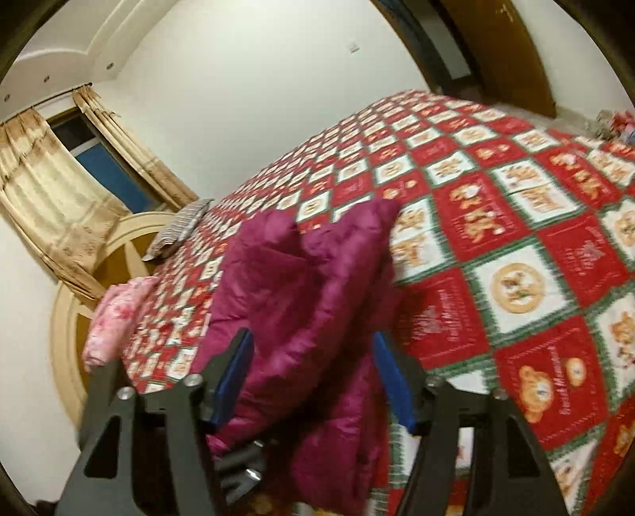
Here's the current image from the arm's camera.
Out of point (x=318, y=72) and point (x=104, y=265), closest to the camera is point (x=104, y=265).
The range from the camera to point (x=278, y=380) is 14 cm.
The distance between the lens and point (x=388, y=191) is 40 cm.
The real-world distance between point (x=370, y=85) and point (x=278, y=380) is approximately 234 cm.
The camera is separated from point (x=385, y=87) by 164 cm.
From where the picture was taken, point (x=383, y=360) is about 10 cm away.
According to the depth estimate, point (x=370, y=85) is 165 cm from the camera.
